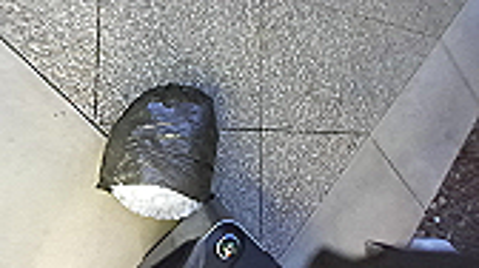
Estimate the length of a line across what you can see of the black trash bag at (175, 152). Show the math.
True size ≈ 27.4 cm
Edges: (110, 139), (213, 160)
Size in pixels = √((213 - 110)² + (160 - 139)²) = 105 px
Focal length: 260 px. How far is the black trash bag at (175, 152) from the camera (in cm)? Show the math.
Distance from the camera = focal length · true size / size in pixels = 260 · 27.4 / 105 = 67.8 cm
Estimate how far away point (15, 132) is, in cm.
74.0
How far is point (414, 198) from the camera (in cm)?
147.6
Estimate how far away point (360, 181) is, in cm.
130.8
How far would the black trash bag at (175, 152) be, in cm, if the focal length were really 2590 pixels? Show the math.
Distance from the camera = focal length · true size / size in pixels = 2590 · 27.4 / 105 = 675.9 cm
